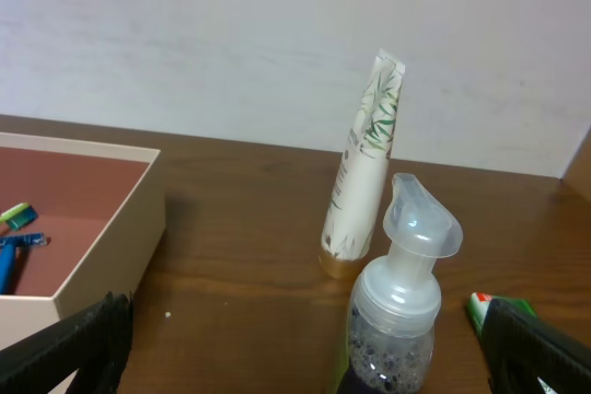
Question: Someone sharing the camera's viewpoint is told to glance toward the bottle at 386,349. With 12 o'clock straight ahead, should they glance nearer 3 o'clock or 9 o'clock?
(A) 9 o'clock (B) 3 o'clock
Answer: (B)

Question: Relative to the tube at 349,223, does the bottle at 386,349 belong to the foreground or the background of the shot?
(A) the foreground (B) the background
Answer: (A)

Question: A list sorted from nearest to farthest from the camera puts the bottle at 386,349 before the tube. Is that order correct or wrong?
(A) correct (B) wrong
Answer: (A)

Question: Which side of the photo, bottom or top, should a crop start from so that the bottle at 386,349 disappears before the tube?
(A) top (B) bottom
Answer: (B)

